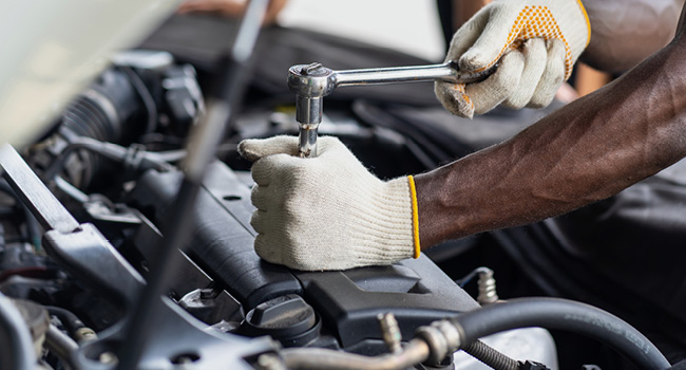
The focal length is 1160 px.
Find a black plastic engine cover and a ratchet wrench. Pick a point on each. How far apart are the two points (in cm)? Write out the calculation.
Black plastic engine cover: pixel (317, 289), depth ≈ 111.0 cm
Ratchet wrench: pixel (330, 80), depth ≈ 114.6 cm
Difference in the image plane ≈ 20.3 cm
Depth difference = 114.6 - 111.0 = 3.6 cm
Straight-line distance = sqrt(difference in the image plane^2 + depth difference^2) = sqrt(20.3^2 + 3.6^2) = 20.6 cm
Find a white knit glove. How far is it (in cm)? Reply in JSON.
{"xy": [327, 208], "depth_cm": 116.1}
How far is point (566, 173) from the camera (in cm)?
123.2
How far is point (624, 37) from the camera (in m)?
1.512
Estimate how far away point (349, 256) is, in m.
1.162
